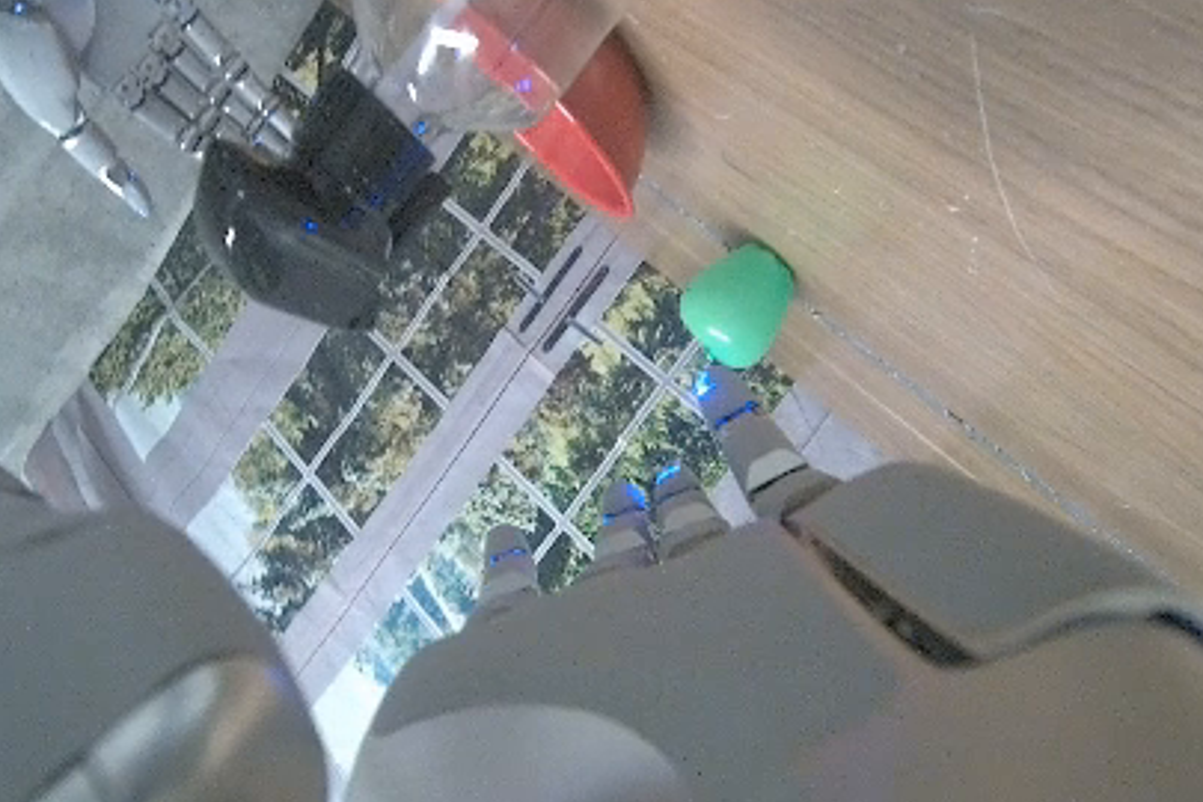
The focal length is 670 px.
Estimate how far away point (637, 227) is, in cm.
69.6
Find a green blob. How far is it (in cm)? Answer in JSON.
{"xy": [735, 304], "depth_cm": 43.9}
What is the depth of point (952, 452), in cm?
50.7
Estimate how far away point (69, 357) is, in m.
1.131
